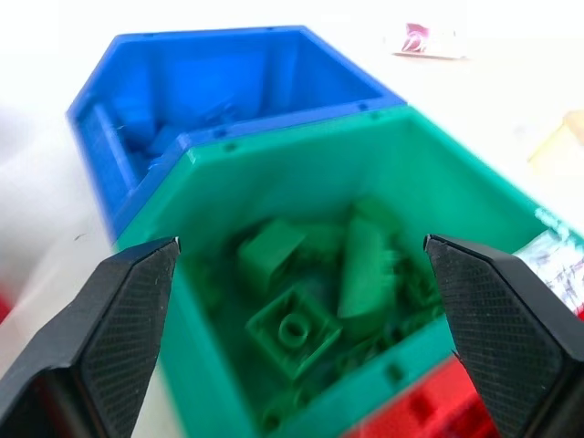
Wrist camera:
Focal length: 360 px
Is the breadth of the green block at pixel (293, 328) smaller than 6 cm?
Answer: yes
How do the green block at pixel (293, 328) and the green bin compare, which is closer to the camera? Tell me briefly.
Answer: The green block, I think.
